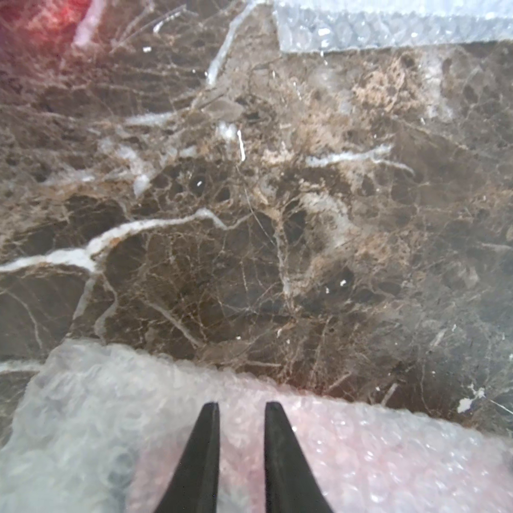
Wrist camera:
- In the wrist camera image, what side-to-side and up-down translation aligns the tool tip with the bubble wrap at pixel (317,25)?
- 36 mm to the right, 117 mm up.
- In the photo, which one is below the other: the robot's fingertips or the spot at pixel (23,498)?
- The spot at pixel (23,498).
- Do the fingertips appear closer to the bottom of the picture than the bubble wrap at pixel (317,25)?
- Yes.
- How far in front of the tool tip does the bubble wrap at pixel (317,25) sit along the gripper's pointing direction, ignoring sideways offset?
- About 102 mm.
